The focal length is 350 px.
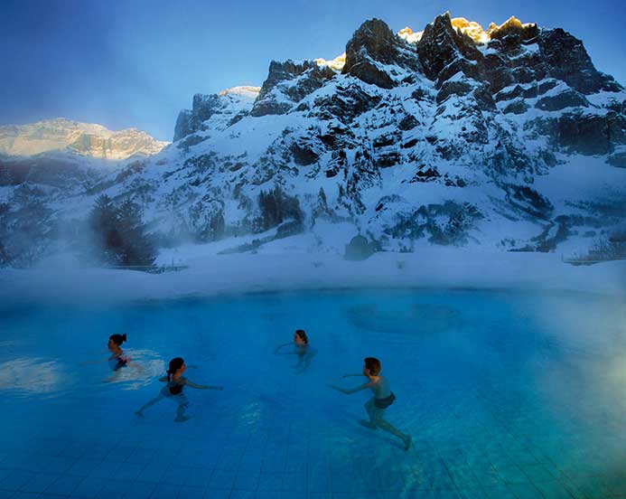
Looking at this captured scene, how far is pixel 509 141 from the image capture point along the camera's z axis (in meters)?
48.3

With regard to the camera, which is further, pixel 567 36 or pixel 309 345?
pixel 567 36

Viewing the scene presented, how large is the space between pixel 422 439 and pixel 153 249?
1809 cm

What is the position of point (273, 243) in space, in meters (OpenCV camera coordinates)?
(-3.74, -0.55, 32.50)

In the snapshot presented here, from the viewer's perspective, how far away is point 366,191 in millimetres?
44781

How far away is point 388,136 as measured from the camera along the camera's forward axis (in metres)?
51.8

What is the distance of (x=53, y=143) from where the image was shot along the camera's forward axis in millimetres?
39656

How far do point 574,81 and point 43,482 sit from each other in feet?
296

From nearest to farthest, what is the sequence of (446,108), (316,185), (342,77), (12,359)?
(12,359) < (316,185) < (446,108) < (342,77)

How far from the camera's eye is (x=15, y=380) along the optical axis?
5.43 metres

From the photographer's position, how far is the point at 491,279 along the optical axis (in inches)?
460

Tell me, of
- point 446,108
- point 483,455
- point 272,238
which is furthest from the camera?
point 446,108

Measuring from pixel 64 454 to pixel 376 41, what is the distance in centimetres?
7732

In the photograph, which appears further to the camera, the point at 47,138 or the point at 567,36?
the point at 567,36

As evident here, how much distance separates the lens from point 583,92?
66.9 meters

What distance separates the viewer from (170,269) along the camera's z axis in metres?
13.8

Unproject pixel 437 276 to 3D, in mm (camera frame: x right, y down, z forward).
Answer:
(4406, 942, 12203)

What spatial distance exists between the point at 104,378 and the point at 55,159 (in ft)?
220

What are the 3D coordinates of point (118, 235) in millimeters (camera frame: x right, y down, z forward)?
(-9748, -703, 17328)

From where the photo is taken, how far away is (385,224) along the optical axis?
38531mm

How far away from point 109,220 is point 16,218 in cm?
1896

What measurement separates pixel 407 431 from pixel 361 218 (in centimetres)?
3768

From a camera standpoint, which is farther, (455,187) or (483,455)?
(455,187)
